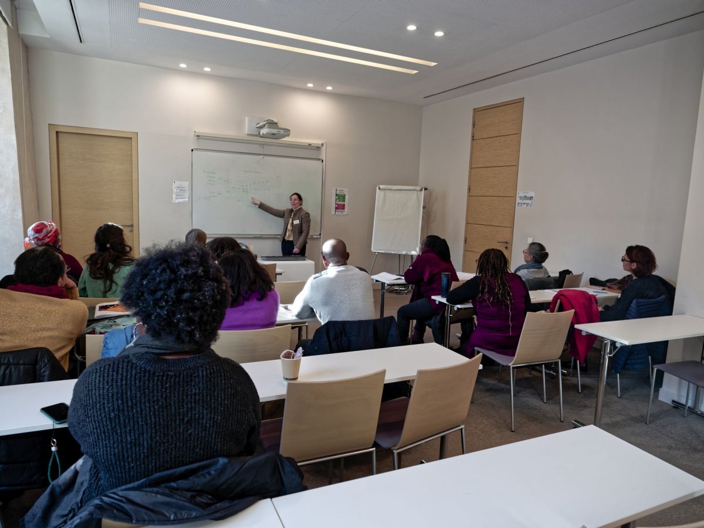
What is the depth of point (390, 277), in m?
4.750
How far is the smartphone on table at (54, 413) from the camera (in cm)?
156.2
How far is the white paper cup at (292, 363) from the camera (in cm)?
195.4
